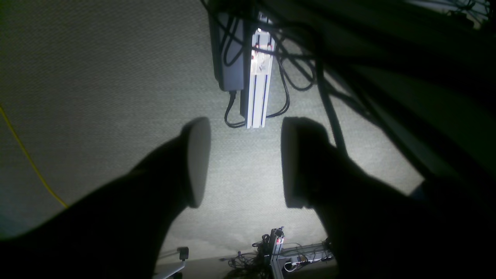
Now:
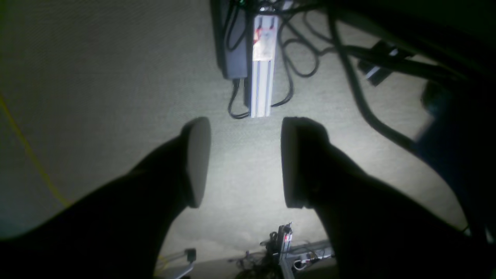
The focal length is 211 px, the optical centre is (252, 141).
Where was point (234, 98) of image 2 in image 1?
[230, 108]
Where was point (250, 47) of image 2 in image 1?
[247, 62]
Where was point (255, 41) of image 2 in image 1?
[252, 57]
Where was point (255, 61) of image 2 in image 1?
[252, 75]
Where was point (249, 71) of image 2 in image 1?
[246, 84]
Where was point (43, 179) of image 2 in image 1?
[39, 179]
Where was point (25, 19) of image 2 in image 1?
[23, 26]
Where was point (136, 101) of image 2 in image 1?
[133, 108]
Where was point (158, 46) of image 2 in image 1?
[156, 56]
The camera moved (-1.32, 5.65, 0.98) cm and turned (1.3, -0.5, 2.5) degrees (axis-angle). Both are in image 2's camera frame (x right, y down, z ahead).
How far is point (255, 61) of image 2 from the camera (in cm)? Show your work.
In image 1: (252, 75)
Lens distortion: small
Corrected for the turn = (252, 75) rotated by (-1.3, 0.5, -2.5) degrees = (251, 80)
Parallax in y = 80 - 61 = 19 px
Pixels from centre = 80 - 141 = -61 px
Depth = (focal length * move down - pixels from centre * move ahead) / parallax = (211 * 5.65 - (-61) * 0.98) / 19 = (1192.15 - (-59.78)) / 19 = 1251.93 / 19 = 65.9 cm
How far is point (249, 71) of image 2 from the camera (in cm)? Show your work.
In image 1: (246, 84)
Lens distortion: small
Corrected for the turn = (246, 84) rotated by (-1.3, 0.5, -2.5) degrees = (246, 89)
Parallax in y = 89 - 71 = 18 px
Pixels from centre = 89 - 141 = -52 px
Depth = (focal length * move down - pixels from centre * move ahead) / parallax = (211 * 5.65 - (-52) * 0.98) / 18 = (1192.15 - (-50.96)) / 18 = 1243.11 / 18 = 69.1 cm
